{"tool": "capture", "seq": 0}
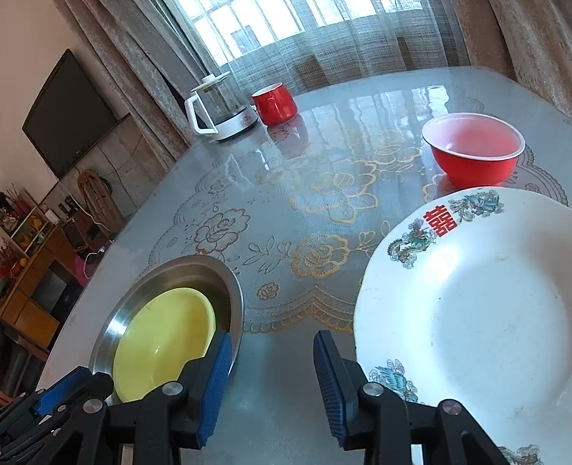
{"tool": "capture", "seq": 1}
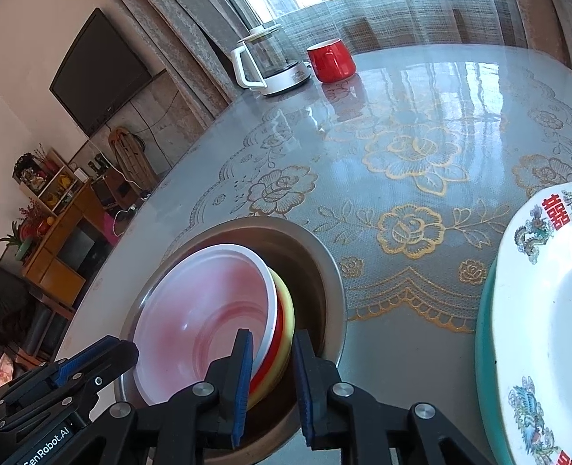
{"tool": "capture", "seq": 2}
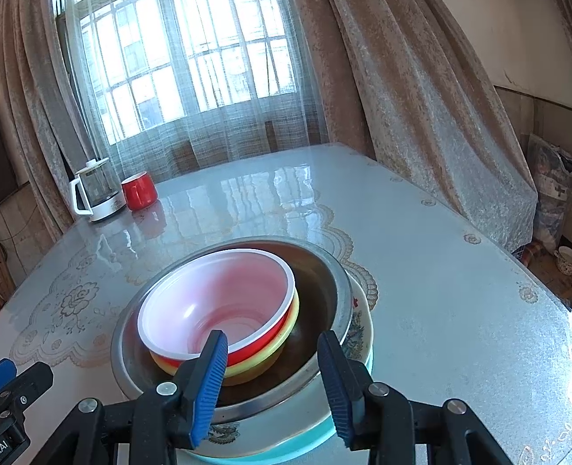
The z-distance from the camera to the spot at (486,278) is 0.251 metres.
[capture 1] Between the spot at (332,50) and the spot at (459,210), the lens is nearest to the spot at (459,210).
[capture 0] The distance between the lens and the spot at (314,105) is 0.632 metres.
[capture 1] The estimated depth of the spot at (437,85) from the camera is 0.353 metres.
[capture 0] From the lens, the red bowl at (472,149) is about 0.258 metres away.
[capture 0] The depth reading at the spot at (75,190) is 1.715 metres.
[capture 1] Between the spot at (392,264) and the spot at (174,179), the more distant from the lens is the spot at (174,179).
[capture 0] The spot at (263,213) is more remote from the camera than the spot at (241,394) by 0.171 metres.
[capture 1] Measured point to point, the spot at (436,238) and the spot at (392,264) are 0.042 metres apart.
